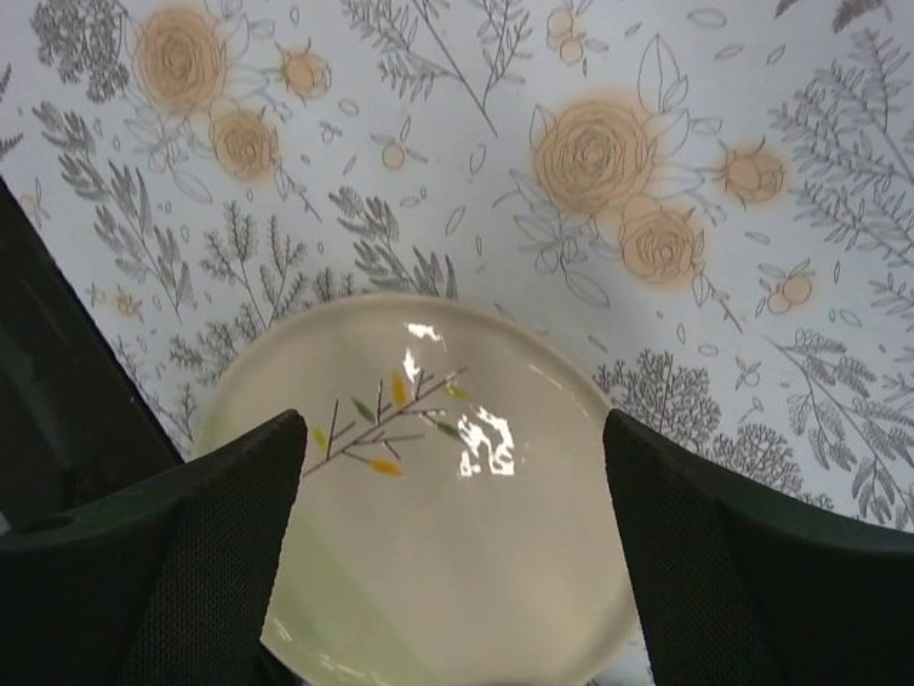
Given the gripper's current pointing direction, how far ahead of the fingertips is the leaf-painted plate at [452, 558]?
1.2 centimeters

